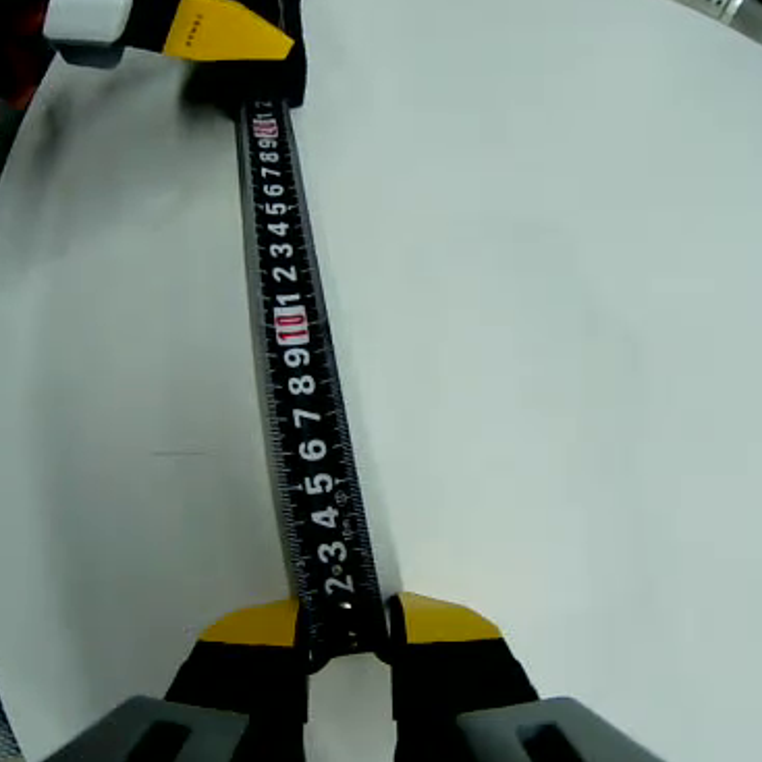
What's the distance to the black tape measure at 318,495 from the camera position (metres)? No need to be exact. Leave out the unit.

0.12

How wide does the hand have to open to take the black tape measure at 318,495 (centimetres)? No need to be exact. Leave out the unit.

2

